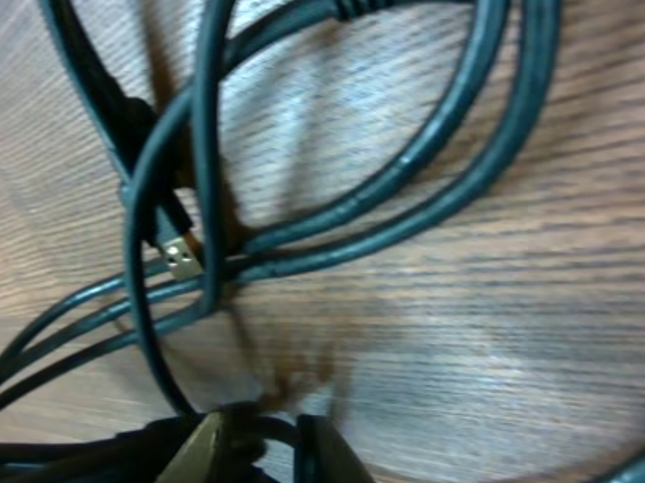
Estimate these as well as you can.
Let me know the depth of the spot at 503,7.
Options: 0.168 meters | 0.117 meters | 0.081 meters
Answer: 0.081 meters
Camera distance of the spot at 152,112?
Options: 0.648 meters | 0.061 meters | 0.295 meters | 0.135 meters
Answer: 0.135 meters
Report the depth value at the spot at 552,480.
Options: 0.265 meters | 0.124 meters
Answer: 0.124 meters
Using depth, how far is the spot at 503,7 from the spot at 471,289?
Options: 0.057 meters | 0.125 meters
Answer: 0.057 meters
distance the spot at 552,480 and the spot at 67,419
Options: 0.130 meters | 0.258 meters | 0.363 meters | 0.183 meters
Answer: 0.258 meters
